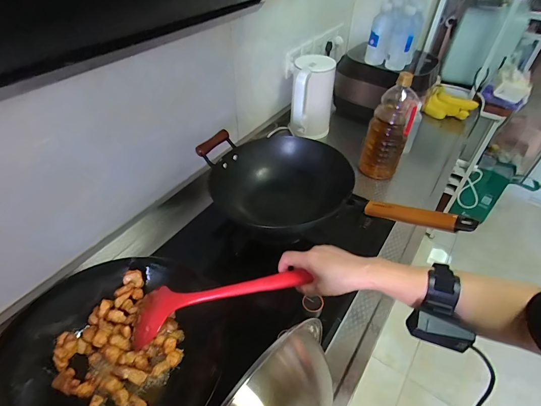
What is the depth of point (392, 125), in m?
0.812
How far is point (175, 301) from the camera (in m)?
0.456
